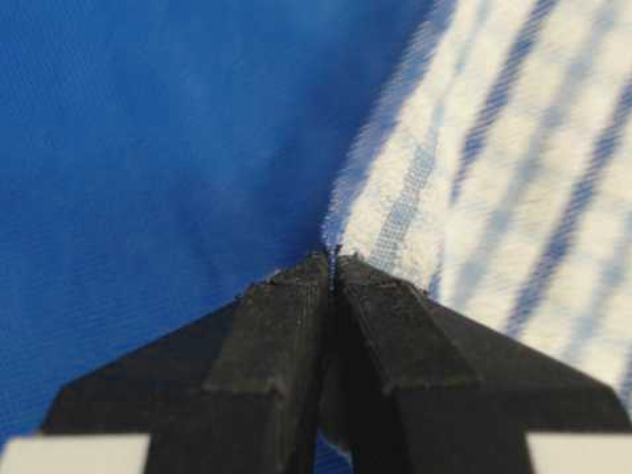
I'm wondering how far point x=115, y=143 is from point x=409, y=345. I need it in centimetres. Best guess: 11 centimetres.
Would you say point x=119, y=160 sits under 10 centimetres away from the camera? No.
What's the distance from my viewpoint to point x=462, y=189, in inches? 7 inches.
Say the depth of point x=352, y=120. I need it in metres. Around 0.19 metres.
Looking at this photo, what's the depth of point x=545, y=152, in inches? That's 7 inches.
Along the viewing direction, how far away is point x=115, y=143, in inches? Close to 7 inches.
